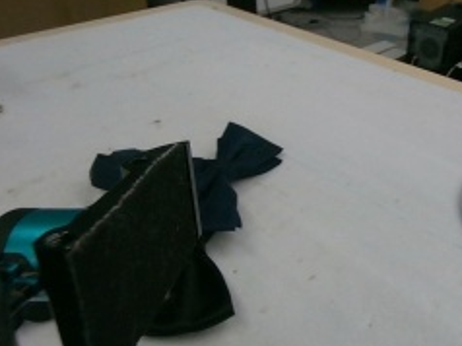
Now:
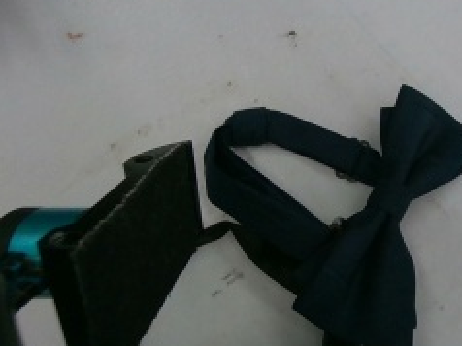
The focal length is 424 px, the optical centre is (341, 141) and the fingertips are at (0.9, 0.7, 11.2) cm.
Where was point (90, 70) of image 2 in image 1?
out of view
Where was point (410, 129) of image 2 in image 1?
[233, 141]
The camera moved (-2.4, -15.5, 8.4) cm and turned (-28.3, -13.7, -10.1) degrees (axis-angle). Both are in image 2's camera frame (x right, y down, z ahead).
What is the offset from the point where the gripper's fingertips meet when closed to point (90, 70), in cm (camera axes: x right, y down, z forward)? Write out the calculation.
In image 1: out of view, so can't triangulate
Estimated depth: about 24.9 cm
Right of the camera: about -14.9 cm
Down from the camera: about -4.2 cm
Offset = (right, down, depth) - fingertips = (-14.9, -4.2, 24.9) - (0.9, 0.7, 11.2) = (-15.8, -4.9, 13.7) cm
Is that point where the fingertips would close? no
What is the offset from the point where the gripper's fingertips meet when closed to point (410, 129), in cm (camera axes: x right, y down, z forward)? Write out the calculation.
In image 1: (233, 141)
Lens distortion: small
Without the rotation = (233, 141) rotated by (28.3, 13.7, 10.1) degrees = (353, -96)
Disparity in y = -96 - 129 = -225 px
Pixels from centre = -96 - 141 = -237 px
Depth = (focal length * move down - pixels from centre * move ahead) / disparity = (424 * (-15.5) - (-237) * 8.4) / (-225) = (-6572 - (-1990.8)) / (-225) = -4581.2 / (-225) = 20.4 cm
Right of the camera = (x - centre x) * depth / focal length = (410 - 341) * 20.4 / 424 = 3.3 cm
Down from the camera = (y - centre y) * depth / focal length = (129 - 141) * 20.4 / 424 = -0.6 cm
Offset = (right, down, depth) - fingertips = (3.3, -0.6, 20.4) - (0.9, 0.7, 11.2) = (2.4, -1.3, 9.2) cm
Is that point where the fingertips would close? no
